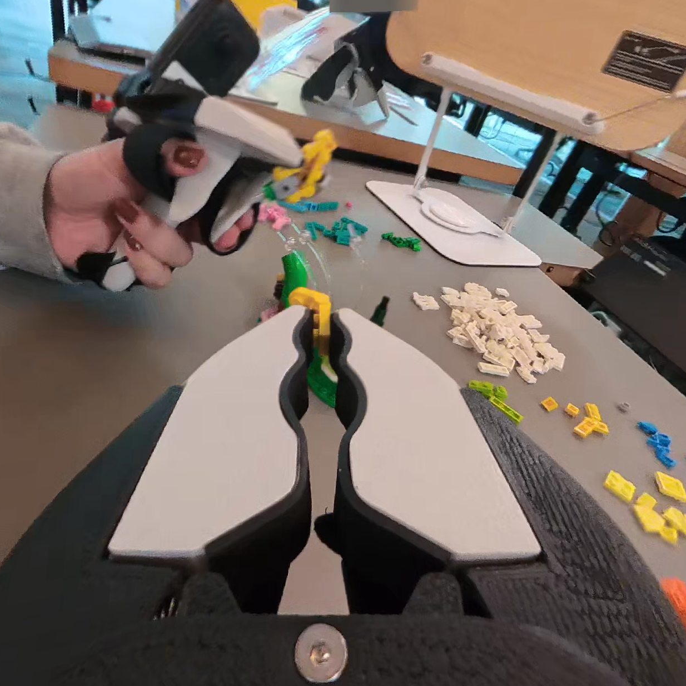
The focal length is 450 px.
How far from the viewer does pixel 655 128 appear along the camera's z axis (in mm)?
459

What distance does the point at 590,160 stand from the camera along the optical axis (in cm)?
200.2

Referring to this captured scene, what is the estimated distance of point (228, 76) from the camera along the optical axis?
0.963 ft

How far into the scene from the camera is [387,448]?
8.2 centimetres

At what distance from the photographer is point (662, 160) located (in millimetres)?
1797

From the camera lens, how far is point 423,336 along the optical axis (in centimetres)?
37.1

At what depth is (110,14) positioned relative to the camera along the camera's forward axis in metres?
0.899

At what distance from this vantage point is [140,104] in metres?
0.221

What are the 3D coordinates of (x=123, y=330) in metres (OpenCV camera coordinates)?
(-0.138, -0.008, 0.274)

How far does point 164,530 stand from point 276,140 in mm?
172

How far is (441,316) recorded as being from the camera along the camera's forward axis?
40.5cm

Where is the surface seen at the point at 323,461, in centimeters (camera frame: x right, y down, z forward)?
(-1.1, 6.4, 24.2)

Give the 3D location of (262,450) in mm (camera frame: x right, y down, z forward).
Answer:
(-15, 19, 80)

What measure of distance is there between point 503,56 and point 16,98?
2.953 m

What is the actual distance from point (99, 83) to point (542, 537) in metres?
0.686
